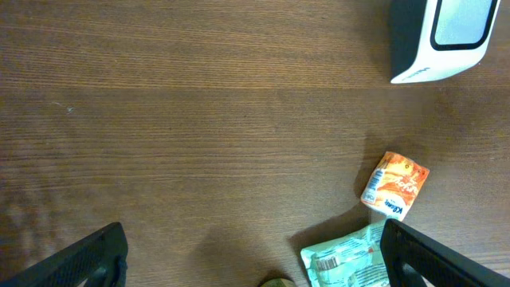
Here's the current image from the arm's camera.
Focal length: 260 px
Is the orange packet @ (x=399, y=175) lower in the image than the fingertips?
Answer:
No.
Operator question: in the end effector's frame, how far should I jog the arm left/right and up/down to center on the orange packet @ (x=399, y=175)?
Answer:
Right by 17.8 cm, then down by 10.2 cm.
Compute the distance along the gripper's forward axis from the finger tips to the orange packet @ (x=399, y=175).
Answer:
19.8 cm.
